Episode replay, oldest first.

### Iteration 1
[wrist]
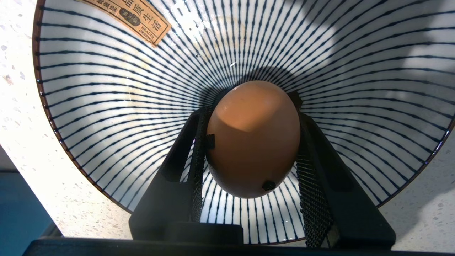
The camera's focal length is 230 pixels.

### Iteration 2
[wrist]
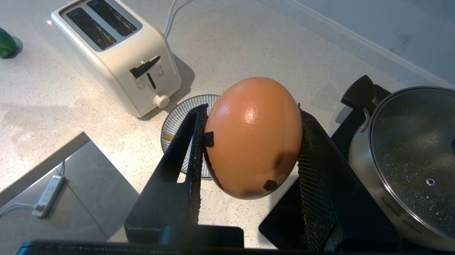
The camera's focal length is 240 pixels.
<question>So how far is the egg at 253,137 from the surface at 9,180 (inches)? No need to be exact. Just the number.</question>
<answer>22</answer>
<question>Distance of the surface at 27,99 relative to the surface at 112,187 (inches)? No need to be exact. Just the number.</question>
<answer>34</answer>
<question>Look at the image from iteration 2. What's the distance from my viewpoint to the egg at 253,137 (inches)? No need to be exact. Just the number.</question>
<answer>4</answer>
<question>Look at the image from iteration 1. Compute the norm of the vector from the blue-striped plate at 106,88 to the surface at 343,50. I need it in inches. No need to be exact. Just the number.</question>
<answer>5</answer>
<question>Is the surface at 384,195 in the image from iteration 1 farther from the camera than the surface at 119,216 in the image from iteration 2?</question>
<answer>No.</answer>
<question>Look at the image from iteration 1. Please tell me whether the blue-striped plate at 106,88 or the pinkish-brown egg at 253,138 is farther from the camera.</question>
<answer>blue-striped plate</answer>
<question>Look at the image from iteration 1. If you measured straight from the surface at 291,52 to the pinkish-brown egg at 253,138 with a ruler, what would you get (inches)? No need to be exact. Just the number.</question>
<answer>2</answer>
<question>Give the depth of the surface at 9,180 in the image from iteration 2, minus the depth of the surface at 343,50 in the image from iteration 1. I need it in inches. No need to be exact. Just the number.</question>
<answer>13</answer>
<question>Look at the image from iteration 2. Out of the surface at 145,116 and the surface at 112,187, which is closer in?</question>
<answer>surface at 145,116</answer>
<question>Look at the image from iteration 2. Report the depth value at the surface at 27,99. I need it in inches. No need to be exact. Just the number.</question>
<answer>21</answer>
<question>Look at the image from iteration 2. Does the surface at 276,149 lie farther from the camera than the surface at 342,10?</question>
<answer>No.</answer>
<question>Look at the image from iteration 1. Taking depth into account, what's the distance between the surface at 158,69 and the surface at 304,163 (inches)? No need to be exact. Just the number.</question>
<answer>3</answer>
